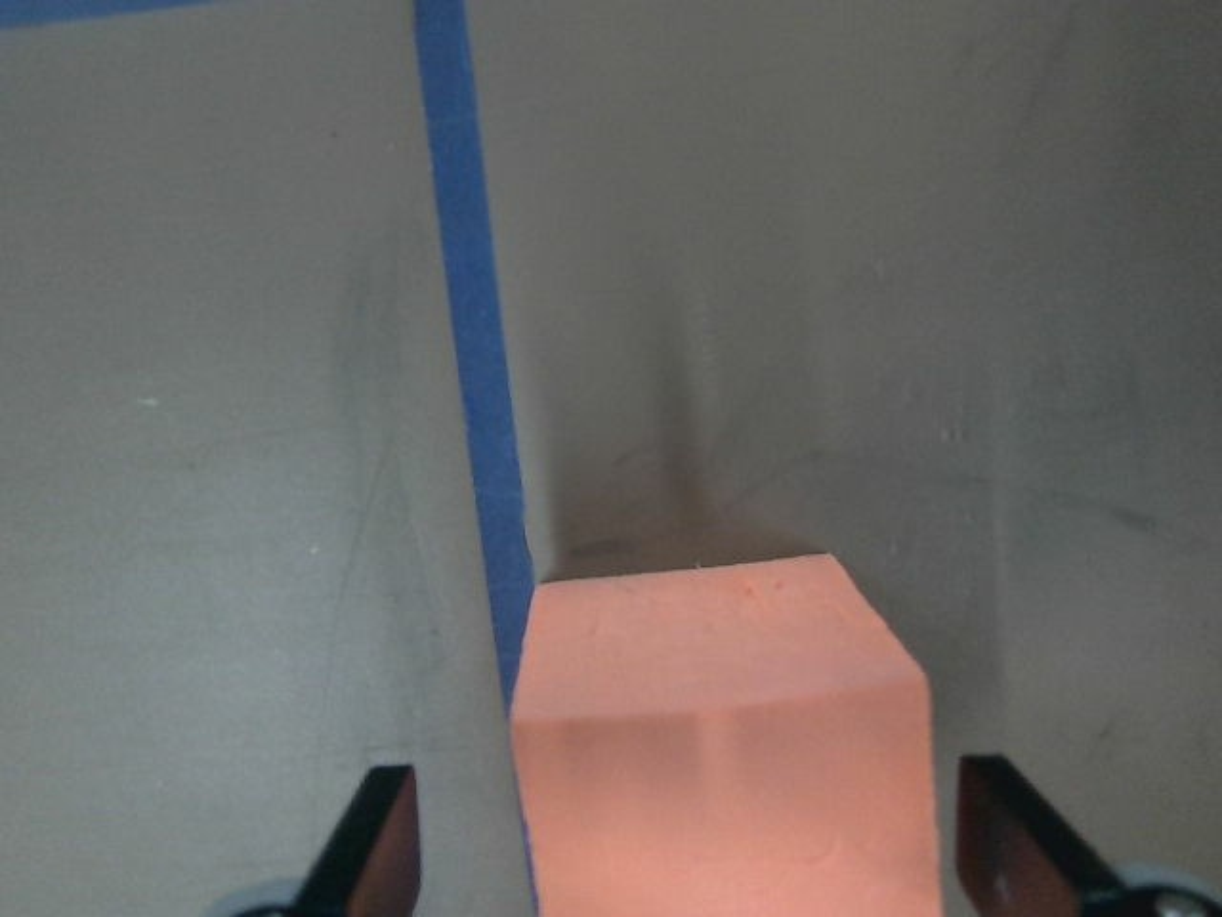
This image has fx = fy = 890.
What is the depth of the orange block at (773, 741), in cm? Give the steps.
True size ≈ 5.8 cm
Endpoints: (515, 756), (929, 733)
Size in the image = √((929 - 515)² + (756 - 733)²) = 415 px
Depth = focal length · true size / size in the image = 890 · 5.8 / 415 = 12.4 cm
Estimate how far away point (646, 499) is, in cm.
17.9
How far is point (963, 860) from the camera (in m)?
0.145
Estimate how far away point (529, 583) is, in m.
0.183
